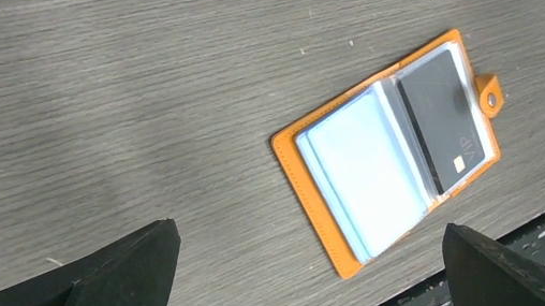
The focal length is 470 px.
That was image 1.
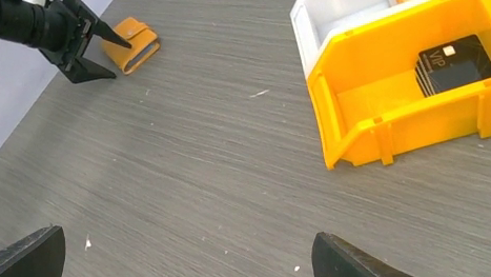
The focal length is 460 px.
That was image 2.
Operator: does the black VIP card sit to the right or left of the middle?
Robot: right
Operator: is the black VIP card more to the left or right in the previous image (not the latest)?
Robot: right
